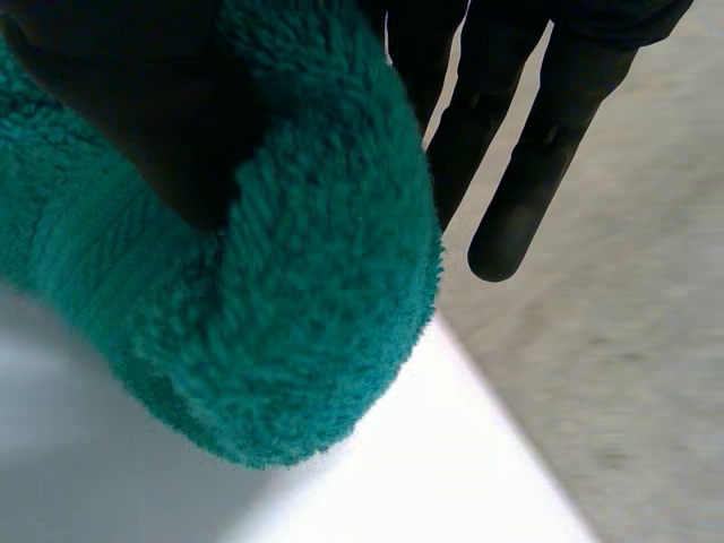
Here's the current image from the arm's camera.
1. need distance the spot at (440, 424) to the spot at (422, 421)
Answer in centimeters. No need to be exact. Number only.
3
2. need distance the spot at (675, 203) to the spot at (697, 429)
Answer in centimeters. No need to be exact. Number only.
27
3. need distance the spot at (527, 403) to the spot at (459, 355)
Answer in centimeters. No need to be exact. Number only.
11
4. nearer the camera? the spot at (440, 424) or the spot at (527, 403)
spot at (440, 424)
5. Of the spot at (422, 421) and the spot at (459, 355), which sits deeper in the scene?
spot at (459, 355)
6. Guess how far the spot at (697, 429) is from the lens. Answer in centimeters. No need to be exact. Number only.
49
